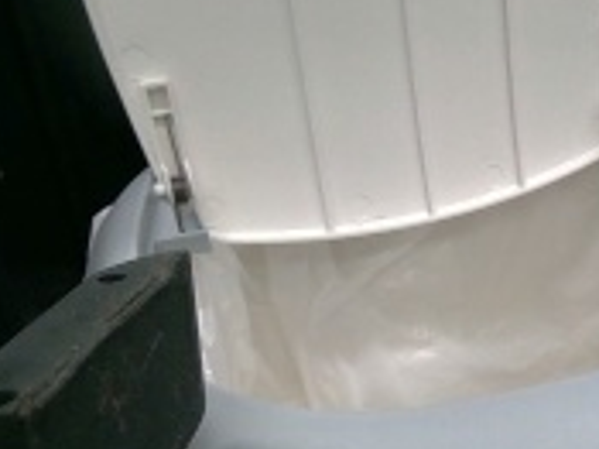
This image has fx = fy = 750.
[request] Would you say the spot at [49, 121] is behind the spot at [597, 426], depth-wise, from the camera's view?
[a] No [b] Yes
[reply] b
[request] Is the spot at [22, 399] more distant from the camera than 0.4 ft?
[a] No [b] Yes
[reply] a
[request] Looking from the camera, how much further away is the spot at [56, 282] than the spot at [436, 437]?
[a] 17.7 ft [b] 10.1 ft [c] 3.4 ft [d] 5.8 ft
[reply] d
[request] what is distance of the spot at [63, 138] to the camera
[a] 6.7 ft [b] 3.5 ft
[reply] a
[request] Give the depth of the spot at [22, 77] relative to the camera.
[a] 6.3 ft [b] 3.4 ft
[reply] a
